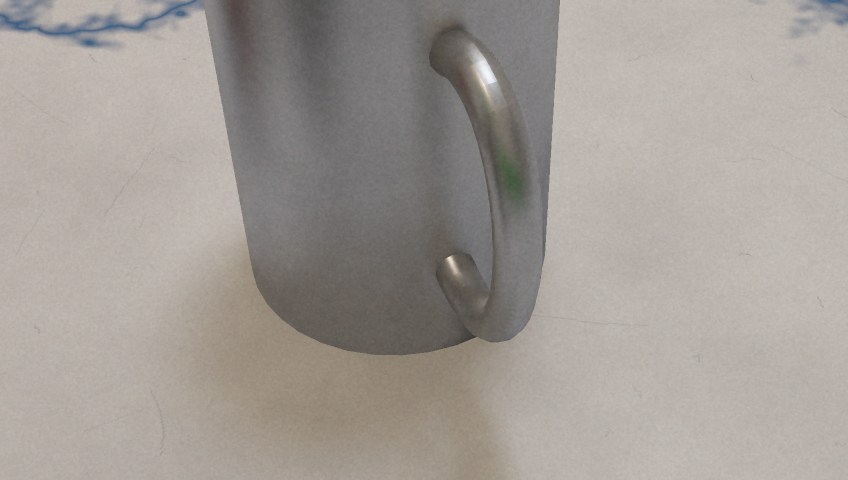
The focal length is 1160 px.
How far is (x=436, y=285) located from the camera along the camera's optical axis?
274 mm

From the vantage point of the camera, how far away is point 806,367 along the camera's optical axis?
0.282 m

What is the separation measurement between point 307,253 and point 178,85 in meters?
0.129

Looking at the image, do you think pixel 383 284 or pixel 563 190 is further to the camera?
pixel 563 190

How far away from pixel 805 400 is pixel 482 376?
0.077 m

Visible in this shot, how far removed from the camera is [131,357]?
291mm

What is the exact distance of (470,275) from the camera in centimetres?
26.6

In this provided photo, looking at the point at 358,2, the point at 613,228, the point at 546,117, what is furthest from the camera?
the point at 613,228

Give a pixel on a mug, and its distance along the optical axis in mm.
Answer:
(391, 162), 246 mm

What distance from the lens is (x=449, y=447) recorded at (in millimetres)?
268

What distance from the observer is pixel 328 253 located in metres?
0.268

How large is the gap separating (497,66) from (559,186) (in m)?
0.121

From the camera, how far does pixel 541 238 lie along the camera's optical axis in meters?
0.223

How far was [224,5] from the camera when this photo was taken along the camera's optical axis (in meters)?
0.237

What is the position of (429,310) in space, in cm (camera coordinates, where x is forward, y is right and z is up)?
(27.9, 0.1, -1.7)

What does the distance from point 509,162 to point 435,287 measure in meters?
0.068

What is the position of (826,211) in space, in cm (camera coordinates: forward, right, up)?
(32.3, 11.2, 0.8)

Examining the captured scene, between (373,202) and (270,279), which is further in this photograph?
(270,279)
